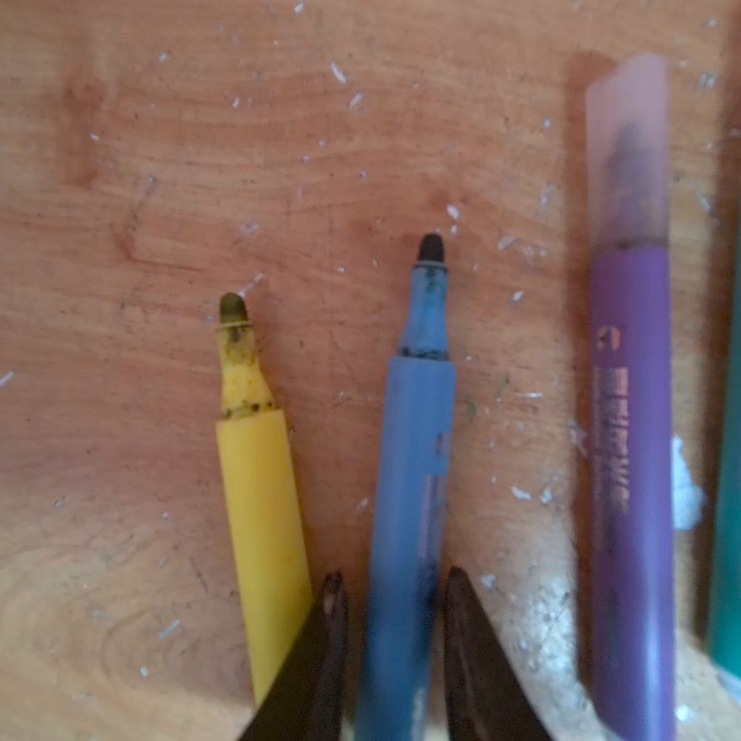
Q: If you scanned the image starting at its right edge, which would you reach last, the purple pen at [629, 96] or the blue pen at [419, 394]?
A: the blue pen
Q: Reading the photo row by row from the top, which of the blue pen at [419, 394] or the purple pen at [629, 96] would you reach first?
A: the purple pen
Q: In a y-up frame laid over the photo, is the y component of the offset vector from the blue pen at [419, 394] toward the purple pen at [629, 96] negative or positive?
A: positive
Q: Taking max over x of the image's centre point and the purple pen at [629, 96], which would be picked, the object or the centre?
A: the object
